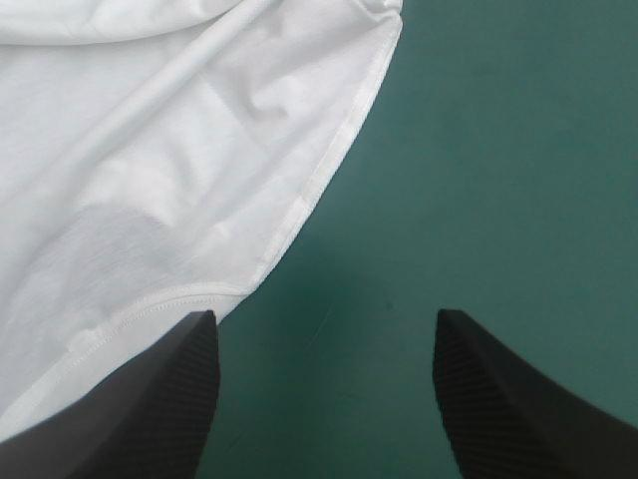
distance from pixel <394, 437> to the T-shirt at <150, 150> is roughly 210mm
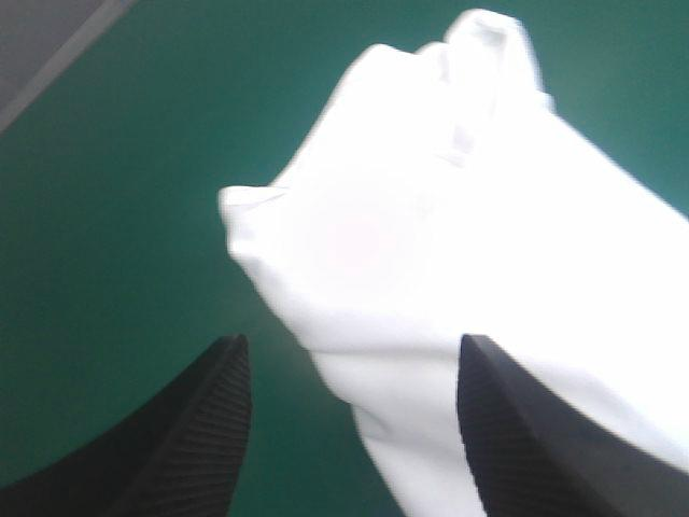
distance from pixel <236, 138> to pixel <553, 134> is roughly 205mm
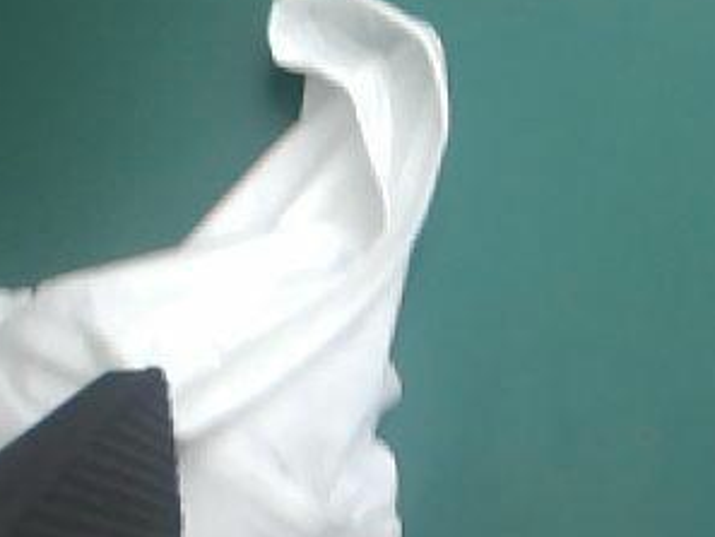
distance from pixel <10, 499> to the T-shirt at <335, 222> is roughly 238mm
